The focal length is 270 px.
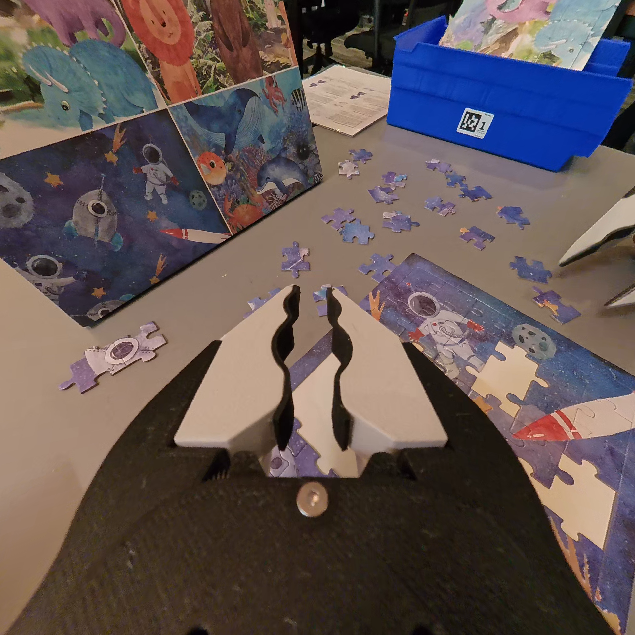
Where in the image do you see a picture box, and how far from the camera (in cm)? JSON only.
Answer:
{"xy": [137, 155], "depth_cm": 20.4}

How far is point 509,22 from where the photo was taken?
42.3cm

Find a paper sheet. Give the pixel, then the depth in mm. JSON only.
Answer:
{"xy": [347, 96], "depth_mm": 511}

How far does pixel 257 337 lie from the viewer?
97mm

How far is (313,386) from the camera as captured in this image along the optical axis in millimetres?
195

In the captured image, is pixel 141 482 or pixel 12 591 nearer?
pixel 141 482

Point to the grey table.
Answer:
(103, 446)

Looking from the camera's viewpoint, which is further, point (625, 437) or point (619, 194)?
point (619, 194)

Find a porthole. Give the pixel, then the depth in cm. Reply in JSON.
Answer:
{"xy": [116, 354], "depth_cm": 20.3}

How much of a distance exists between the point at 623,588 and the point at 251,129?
413 mm

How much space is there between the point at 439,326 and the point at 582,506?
5.34 inches

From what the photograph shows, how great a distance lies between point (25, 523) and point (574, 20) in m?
0.823

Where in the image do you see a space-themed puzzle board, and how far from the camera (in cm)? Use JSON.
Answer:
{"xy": [508, 374], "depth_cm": 20.4}

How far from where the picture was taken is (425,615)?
0.124 ft

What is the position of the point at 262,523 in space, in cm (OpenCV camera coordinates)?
(-1.0, 3.6, 4.7)

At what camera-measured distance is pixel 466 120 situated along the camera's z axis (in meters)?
0.388

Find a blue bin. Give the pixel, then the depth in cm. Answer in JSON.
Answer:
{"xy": [498, 92], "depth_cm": 34.7}

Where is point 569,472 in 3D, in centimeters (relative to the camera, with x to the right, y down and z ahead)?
(15.9, 9.7, 16.8)

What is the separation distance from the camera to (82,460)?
0.164m

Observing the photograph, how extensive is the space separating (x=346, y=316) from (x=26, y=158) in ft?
0.732

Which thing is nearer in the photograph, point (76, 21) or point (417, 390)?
point (417, 390)

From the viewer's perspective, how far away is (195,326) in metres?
0.220

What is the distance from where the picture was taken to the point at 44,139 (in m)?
0.169
